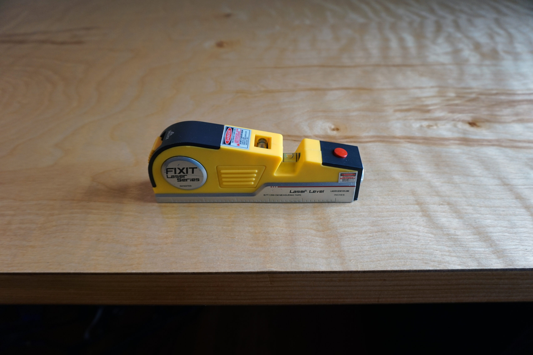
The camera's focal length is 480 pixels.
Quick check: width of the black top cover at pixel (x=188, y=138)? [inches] Roughly 0.9 in.
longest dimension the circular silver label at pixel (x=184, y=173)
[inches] Roughly 1.7 in.
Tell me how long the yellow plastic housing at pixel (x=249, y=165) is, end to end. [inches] Roughly 7.2 in.
